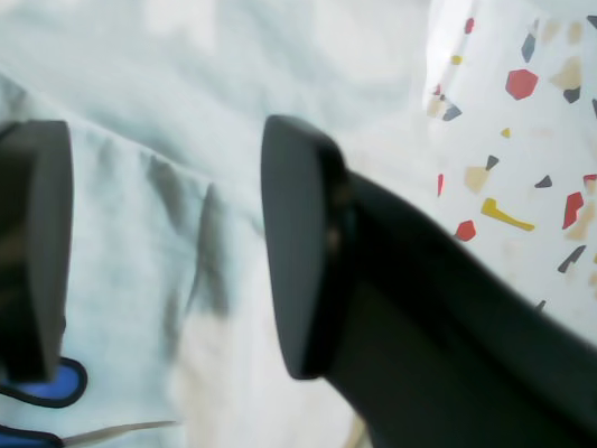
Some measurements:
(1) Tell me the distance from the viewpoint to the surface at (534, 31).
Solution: 25.9 cm
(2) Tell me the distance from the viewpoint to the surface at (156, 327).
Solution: 21.9 cm
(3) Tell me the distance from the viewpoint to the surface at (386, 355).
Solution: 8.4 cm
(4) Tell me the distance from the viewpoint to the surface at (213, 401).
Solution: 23.5 cm
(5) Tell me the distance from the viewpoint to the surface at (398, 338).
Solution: 8.2 cm
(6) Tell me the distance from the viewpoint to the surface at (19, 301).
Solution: 7.9 cm
